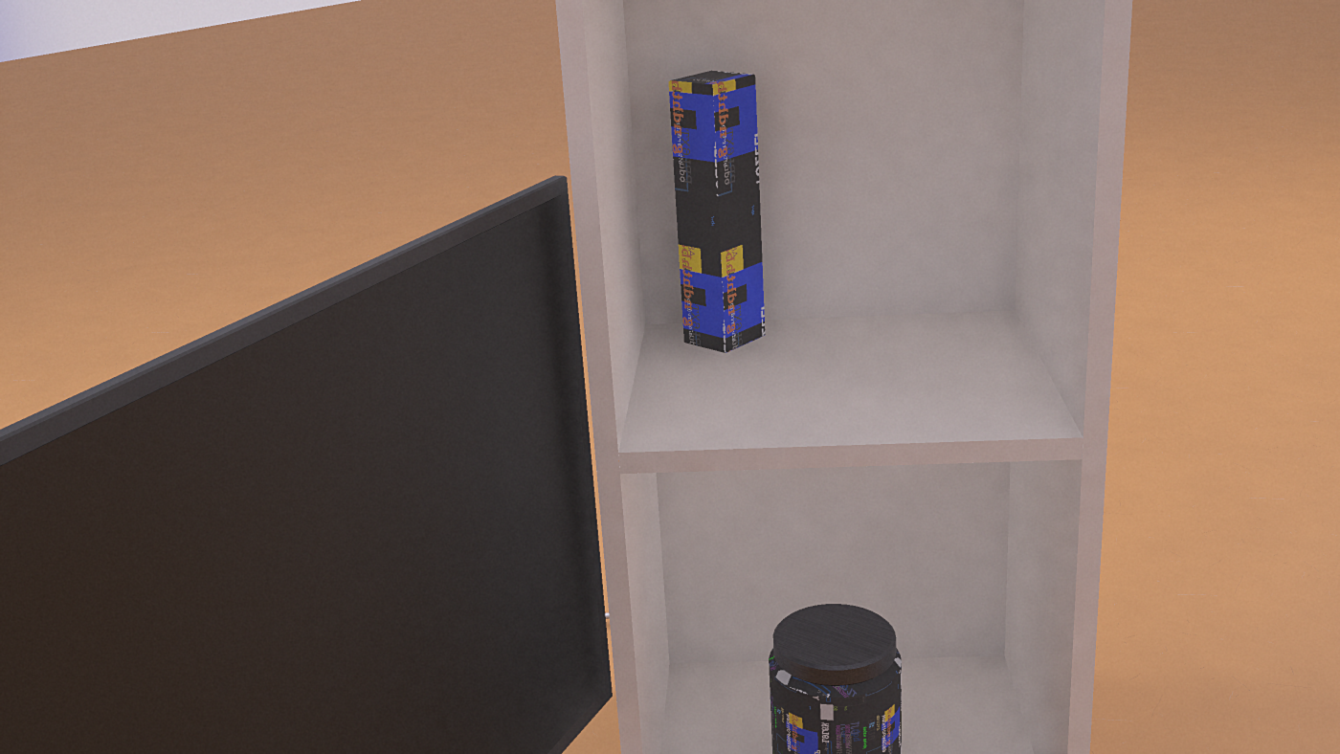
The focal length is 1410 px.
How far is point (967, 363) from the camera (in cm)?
92.8
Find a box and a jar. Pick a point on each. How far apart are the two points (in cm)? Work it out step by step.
Box: pixel (718, 208), depth ≈ 93.4 cm
Jar: pixel (835, 682), depth ≈ 89.7 cm
Difference across the image ≈ 31.4 cm
Depth difference = 93.4 - 89.7 = 3.7 cm
Straight-line distance = √(difference across the image² + depth difference²) = √(31.4² + 3.7²) = 31.6 cm
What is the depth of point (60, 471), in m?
0.50
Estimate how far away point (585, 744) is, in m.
1.07
